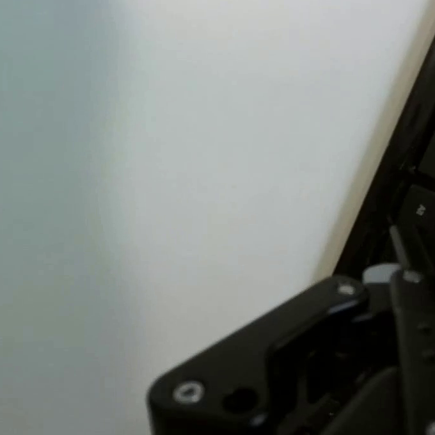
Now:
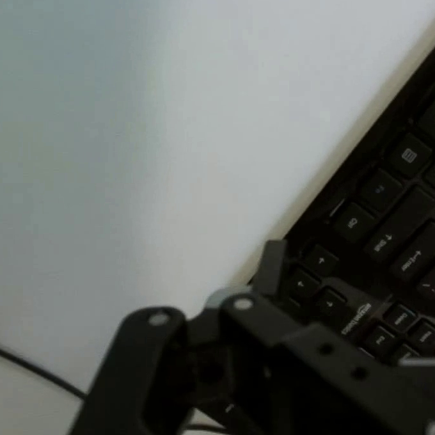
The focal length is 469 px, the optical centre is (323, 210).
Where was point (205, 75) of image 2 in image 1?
[150, 230]
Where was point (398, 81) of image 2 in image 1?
[364, 182]
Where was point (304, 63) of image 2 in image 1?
[256, 190]
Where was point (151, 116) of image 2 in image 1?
[98, 290]
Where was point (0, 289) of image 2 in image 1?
out of view
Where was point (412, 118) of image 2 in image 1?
[389, 217]
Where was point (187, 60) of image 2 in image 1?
[128, 219]
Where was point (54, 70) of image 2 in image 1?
out of view
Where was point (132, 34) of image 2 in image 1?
[64, 207]
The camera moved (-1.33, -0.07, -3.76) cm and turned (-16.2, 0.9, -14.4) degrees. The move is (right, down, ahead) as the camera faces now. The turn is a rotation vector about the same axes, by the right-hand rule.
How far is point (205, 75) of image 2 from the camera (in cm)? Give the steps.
Same point in image 1: (150, 230)
Lens distortion: small
Corrected for the turn = (150, 230) rotated by (16.2, -0.9, 14.4) degrees = (152, 49)
Disparity in x = 152 - 205 = -53 px
Pixels from centre = 152 - 323 = -171 px
Depth = (focal length × move right - pixels from centre × move ahead) / disparity = (469 × (-1.33) - (-171) × (-3.76)) / (-53) = (-623.77 - 642.96) / (-53) = -1266.73 / (-53) = 23.9 cm
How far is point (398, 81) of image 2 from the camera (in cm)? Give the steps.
Same point in image 1: (364, 182)
Lens distortion: small
Corrected for the turn = (364, 182) rotated by (16.2, -0.9, 14.4) degrees = (382, 56)
Disparity in y = 56 - 81 = -25 px
Pixels from centre = 56 - 210 = -154 px
Depth = (focal length × move down - pixels from centre × move ahead) / disparity = (469 × (-0.07) - (-154) × (-3.76)) / (-25) = (-32.83 - 579.04) / (-25) = -611.87 / (-25) = 24.5 cm
